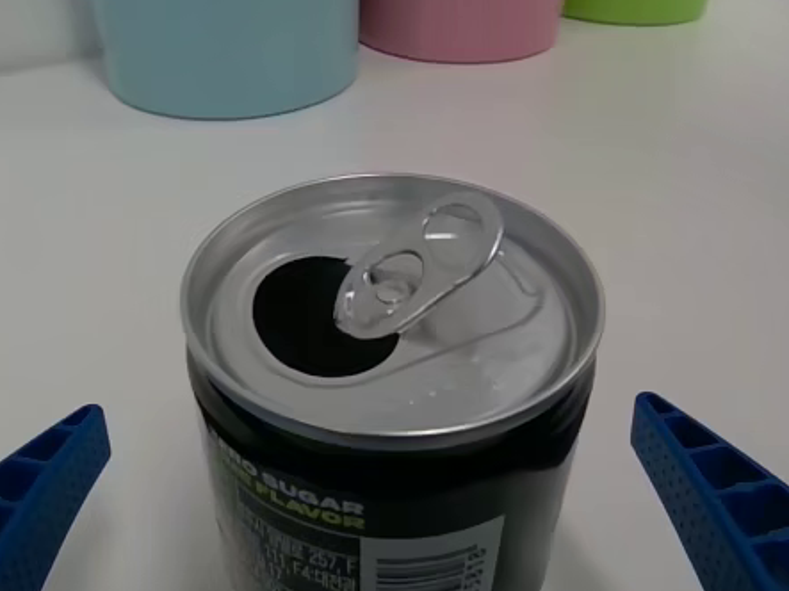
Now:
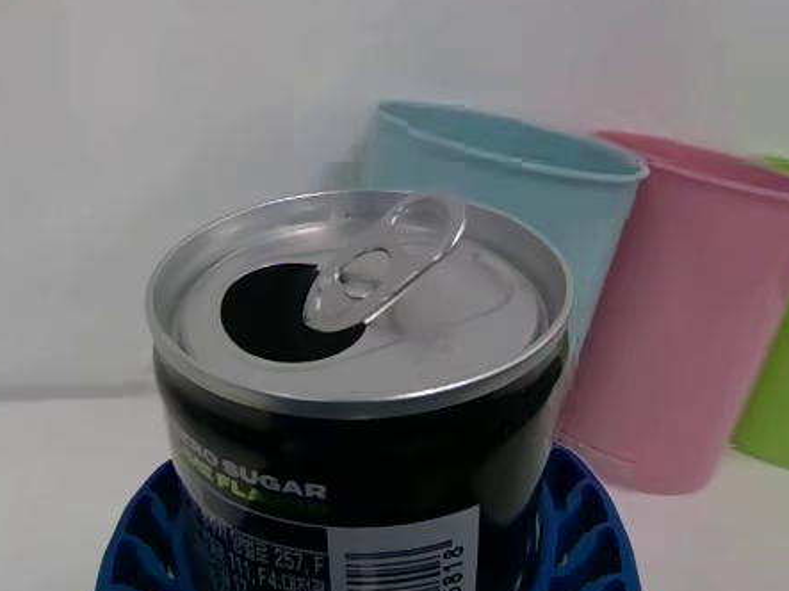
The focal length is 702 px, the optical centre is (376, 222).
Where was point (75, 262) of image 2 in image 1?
out of view
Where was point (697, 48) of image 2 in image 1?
out of view
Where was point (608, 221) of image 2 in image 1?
out of view
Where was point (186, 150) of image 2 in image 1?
out of view
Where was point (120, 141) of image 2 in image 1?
out of view
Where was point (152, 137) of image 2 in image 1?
out of view
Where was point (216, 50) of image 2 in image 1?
out of view
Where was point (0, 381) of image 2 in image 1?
out of view
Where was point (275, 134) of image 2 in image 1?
out of view
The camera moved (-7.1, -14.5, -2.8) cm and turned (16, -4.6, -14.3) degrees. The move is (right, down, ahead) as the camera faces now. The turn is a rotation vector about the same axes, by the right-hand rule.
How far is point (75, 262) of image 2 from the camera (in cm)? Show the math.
Same point in image 1: out of view, so can't triangulate
Depth ≈ 43.8 cm
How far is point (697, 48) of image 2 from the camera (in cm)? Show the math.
Same point in image 1: out of view, so can't triangulate
Depth ≈ 54.4 cm
